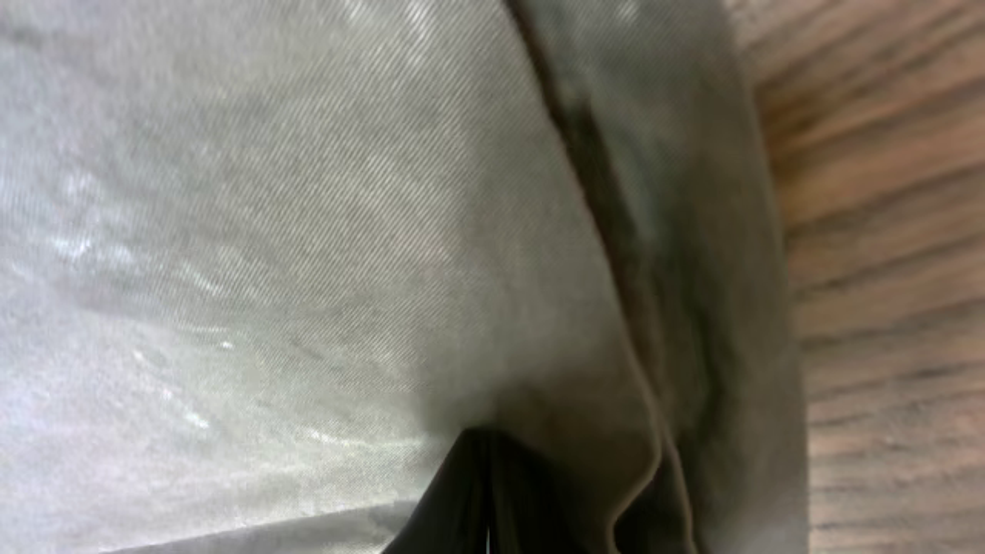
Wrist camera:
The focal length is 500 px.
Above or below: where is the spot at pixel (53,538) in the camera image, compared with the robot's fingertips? Below.
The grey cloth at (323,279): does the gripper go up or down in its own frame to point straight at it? Up.
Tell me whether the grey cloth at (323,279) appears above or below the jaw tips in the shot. Above.
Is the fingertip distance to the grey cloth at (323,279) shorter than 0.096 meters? Yes.
